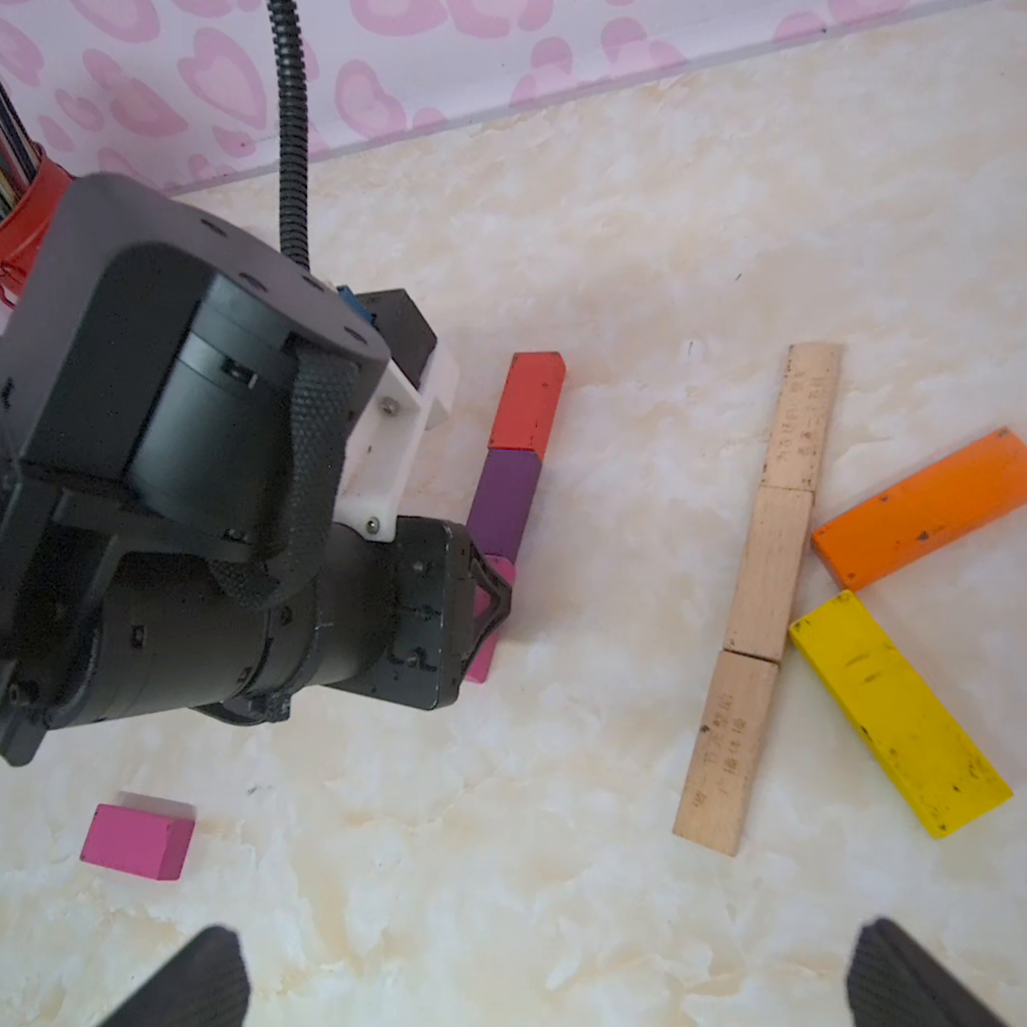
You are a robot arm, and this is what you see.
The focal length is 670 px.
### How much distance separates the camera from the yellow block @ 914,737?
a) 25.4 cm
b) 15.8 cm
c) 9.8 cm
a) 25.4 cm

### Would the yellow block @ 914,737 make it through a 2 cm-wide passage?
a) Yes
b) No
b) No

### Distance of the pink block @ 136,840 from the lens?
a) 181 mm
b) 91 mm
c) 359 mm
c) 359 mm

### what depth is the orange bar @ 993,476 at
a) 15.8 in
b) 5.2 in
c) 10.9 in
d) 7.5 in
c) 10.9 in

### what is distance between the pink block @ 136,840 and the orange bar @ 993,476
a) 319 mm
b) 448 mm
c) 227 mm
b) 448 mm

